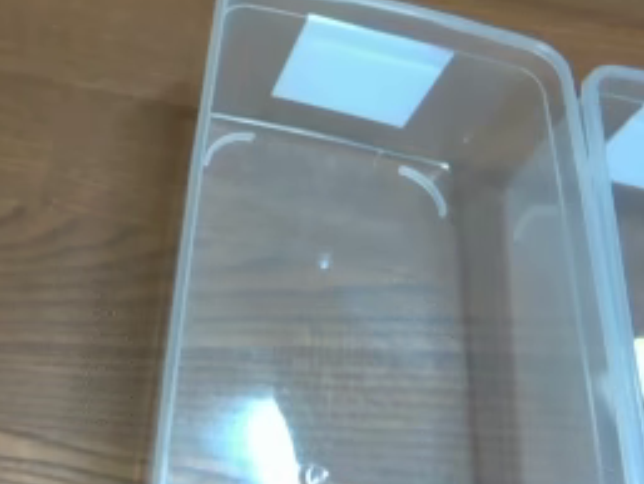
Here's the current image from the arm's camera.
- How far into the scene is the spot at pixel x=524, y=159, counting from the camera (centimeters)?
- approximately 47.6 centimeters
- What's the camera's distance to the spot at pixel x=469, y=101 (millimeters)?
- approximately 478 millimeters
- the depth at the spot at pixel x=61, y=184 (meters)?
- approximately 0.426 meters
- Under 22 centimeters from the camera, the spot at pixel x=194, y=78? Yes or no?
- no
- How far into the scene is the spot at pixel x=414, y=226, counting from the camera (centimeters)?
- approximately 49.4 centimeters
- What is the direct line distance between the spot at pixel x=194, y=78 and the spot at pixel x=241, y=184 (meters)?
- approximately 0.079 meters
